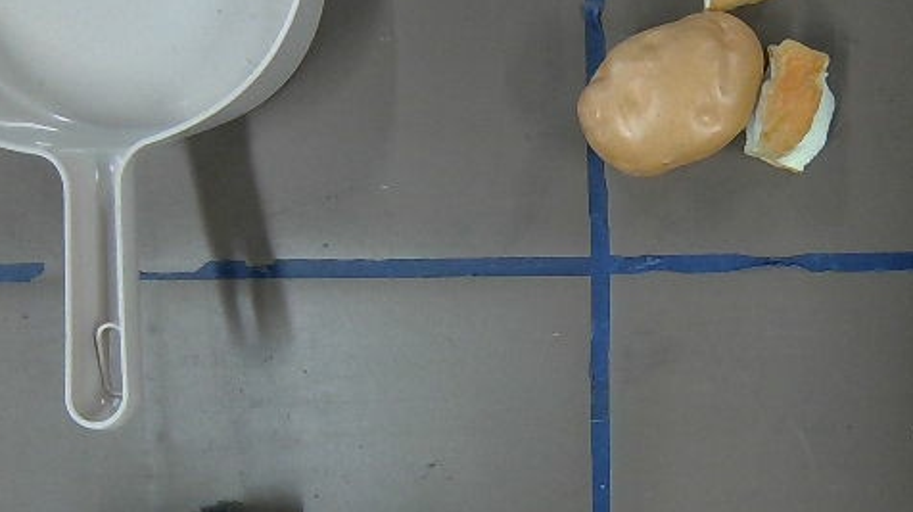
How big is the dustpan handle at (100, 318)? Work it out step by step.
Physical span ≈ 12.7 cm
Edge pixels: (94, 153), (105, 428)
Apparent span = sqrt((105 - 94)^2 + (428 - 153)^2) = 275 px
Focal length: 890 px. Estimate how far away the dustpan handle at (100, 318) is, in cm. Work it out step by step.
Depth = focal length * physical span / apparent span = 890 * 12.7 / 275 = 41.1 cm
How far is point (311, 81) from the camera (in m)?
0.467
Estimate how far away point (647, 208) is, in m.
0.470
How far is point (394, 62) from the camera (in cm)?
46.4
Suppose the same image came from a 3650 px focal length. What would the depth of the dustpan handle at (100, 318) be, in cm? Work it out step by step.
Depth = focal length * physical span / apparent span = 3650 * 12.7 / 275 = 168.6 cm
